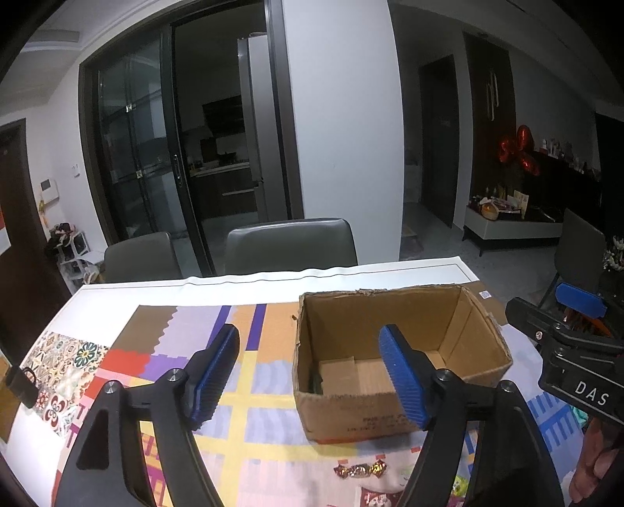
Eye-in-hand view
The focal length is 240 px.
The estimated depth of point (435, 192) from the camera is 2.79m.
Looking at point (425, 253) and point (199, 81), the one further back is point (199, 81).
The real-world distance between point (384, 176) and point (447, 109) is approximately 1.93m.
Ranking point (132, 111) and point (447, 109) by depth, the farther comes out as point (447, 109).
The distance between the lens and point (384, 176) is 1.23m.
